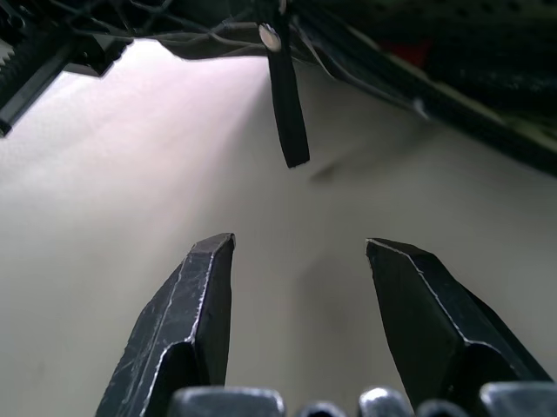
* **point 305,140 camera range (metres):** 0.117
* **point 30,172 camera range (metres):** 0.212
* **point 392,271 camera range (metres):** 0.083
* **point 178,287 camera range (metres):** 0.067
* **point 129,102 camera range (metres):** 0.222
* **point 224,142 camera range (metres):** 0.182
